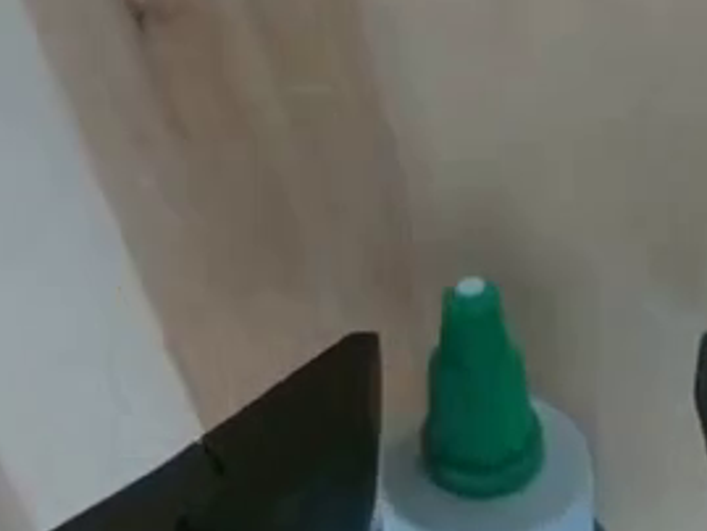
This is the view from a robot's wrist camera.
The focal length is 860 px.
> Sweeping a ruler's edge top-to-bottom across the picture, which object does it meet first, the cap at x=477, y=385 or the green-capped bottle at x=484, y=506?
the cap
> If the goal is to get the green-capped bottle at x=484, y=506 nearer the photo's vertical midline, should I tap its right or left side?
right
